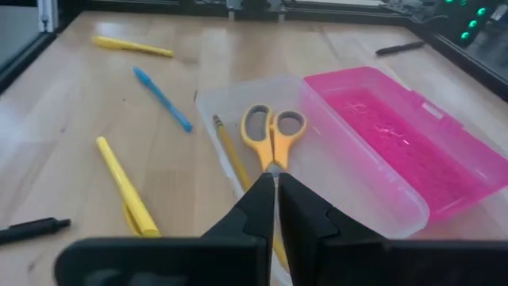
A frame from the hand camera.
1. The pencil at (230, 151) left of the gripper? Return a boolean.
True
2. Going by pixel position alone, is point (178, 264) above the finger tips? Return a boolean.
False
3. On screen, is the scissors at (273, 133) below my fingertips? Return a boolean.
False
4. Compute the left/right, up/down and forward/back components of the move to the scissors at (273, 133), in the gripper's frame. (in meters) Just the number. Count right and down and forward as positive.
0.012, 0.035, 0.176
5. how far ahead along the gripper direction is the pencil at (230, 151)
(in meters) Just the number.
0.154
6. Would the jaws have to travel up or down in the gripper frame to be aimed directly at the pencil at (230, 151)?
down
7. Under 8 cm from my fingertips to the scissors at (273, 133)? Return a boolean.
False
